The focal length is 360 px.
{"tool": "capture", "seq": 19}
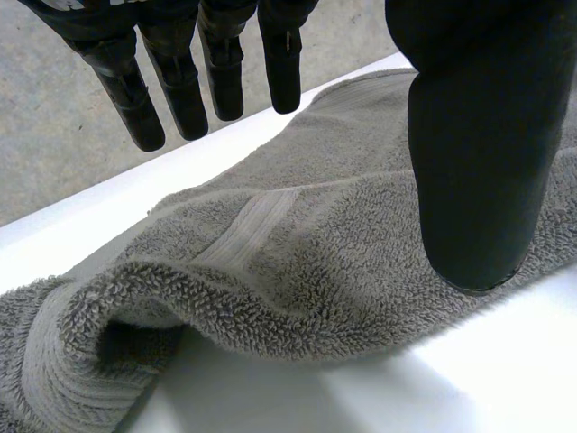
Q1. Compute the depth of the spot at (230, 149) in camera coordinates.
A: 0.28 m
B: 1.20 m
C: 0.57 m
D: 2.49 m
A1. C

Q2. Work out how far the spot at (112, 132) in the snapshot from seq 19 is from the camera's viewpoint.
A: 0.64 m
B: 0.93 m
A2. A

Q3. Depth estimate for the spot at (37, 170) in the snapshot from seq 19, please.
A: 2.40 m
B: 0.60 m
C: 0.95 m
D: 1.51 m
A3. B

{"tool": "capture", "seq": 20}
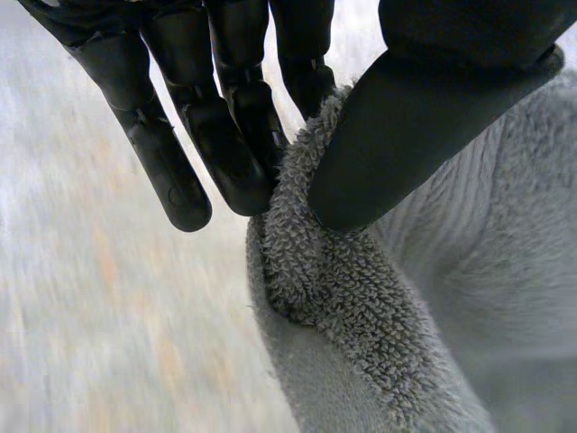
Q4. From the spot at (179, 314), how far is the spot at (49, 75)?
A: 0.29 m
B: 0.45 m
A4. B

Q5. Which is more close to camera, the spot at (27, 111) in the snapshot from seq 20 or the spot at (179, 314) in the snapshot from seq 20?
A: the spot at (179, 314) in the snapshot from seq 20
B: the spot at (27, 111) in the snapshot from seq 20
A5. A

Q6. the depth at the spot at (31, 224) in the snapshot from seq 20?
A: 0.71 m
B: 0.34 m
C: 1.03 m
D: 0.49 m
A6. D

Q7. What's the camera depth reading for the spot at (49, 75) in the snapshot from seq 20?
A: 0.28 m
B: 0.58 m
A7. B

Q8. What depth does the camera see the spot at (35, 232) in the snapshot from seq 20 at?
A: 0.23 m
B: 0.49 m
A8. B

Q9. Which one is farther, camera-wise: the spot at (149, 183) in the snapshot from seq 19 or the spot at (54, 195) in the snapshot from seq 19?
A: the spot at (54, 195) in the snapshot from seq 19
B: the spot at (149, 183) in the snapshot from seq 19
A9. A

